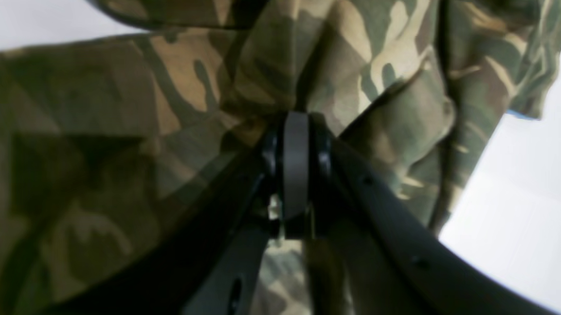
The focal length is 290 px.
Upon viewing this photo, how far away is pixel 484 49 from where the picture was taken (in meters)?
0.187

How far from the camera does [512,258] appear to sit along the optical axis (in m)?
0.273

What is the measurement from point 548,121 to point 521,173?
0.201 feet

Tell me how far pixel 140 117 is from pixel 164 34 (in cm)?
3.8

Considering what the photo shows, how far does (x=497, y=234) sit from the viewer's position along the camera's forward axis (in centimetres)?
25.6

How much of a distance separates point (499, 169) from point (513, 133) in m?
0.035

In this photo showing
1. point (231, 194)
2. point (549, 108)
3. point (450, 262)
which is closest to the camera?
point (450, 262)

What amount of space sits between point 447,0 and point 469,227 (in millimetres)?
181

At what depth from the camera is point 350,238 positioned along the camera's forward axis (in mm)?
78

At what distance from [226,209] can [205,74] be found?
0.268 ft

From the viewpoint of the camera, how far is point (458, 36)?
0.188 meters

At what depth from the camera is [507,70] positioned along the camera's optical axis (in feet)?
0.614

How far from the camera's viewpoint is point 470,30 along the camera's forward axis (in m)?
0.187

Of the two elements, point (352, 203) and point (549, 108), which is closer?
point (352, 203)

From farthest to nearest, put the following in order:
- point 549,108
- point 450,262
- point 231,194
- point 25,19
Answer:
point 549,108, point 25,19, point 231,194, point 450,262

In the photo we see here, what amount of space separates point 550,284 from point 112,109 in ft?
1.535

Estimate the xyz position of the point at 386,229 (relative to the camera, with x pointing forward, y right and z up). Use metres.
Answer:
(0.063, 0.024, -0.016)

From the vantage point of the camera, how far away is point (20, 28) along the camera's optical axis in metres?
0.116

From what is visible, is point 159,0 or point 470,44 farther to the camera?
point 470,44

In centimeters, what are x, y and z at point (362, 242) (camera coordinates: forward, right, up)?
(6.9, 2.0, -2.1)

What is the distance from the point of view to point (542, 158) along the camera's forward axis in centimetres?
26.7

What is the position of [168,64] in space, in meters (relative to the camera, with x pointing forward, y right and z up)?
(0.132, -0.049, 0.041)

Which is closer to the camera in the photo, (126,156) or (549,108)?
(126,156)
